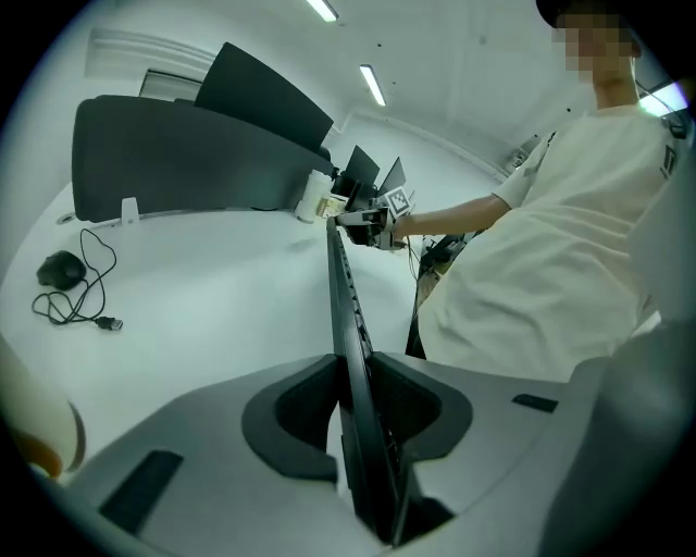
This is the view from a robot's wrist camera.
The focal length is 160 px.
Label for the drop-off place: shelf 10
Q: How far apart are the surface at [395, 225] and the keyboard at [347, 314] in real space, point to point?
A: 32.4 centimetres
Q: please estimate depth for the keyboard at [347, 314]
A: 12.8 centimetres
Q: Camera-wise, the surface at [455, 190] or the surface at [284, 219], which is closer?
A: The surface at [284, 219]
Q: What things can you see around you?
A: I can see a white table with a wired mouse, a keyboard in my gripper, dark desk dividers, a white bottle and a person in a pale T-shirt.
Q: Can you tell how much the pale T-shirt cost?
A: No, I can't tell its price from what I see.
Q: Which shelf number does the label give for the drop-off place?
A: Shelf 10.
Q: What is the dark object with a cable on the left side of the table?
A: A black computer mouse.
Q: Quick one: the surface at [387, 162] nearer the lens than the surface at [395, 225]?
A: No
